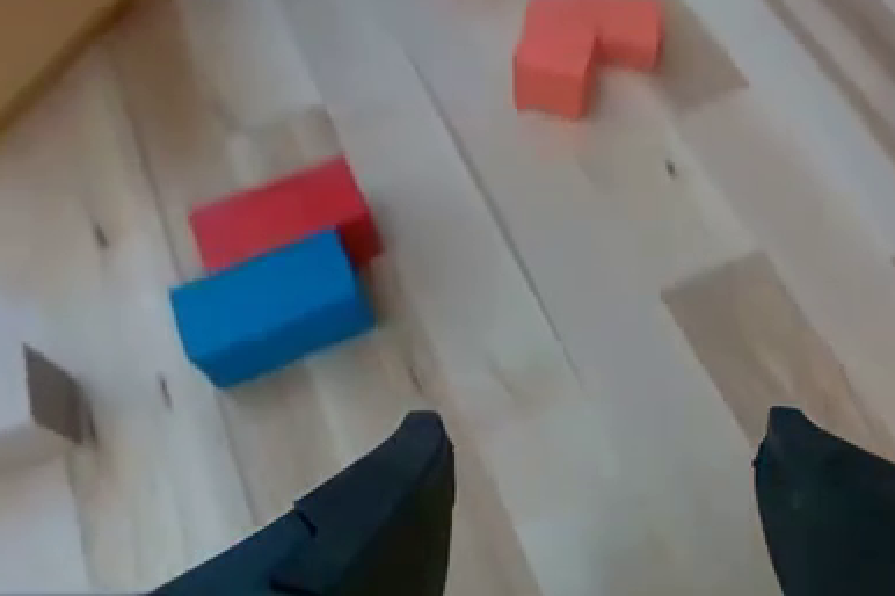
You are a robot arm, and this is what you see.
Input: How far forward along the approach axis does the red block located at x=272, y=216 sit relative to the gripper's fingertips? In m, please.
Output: 0.167 m
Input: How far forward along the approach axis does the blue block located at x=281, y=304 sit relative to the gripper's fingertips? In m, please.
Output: 0.142 m
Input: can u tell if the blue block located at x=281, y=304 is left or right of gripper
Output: left
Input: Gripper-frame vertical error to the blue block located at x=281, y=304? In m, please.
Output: down by 0.025 m
